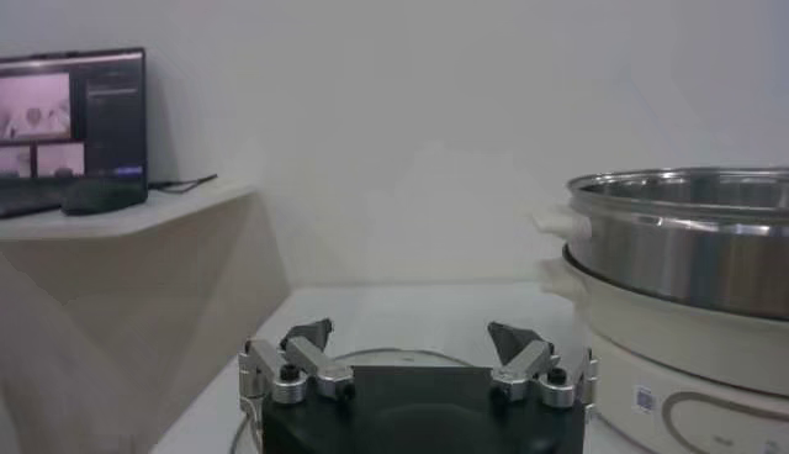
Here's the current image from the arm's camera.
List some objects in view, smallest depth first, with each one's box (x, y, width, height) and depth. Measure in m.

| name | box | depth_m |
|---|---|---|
| stainless steel steamer pot | [554, 168, 235, 152] | 0.287 |
| white electric cooker | [535, 169, 254, 285] | 0.307 |
| black computer mouse | [62, 179, 85, 37] | 0.515 |
| black laptop | [0, 48, 147, 169] | 0.753 |
| black cable | [148, 174, 70, 20] | 0.757 |

